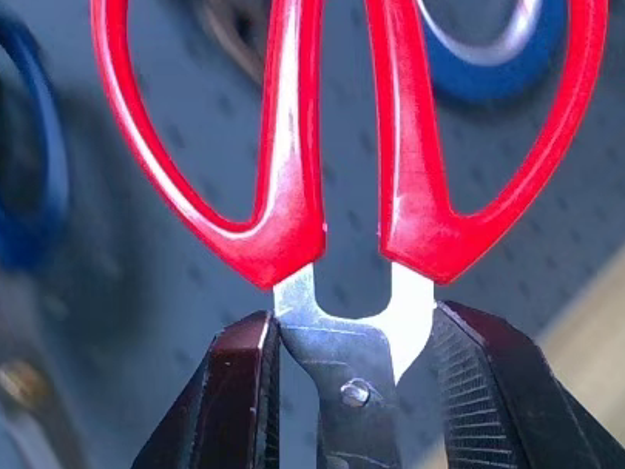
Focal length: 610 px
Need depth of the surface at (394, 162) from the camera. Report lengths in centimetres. 9.8cm
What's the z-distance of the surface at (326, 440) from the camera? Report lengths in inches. 3.8in
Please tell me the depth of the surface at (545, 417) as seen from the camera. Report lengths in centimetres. 6.9cm
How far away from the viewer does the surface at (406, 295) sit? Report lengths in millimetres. 98mm
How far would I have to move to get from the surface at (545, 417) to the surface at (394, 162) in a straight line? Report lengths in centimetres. 4.5cm
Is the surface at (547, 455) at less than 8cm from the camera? yes
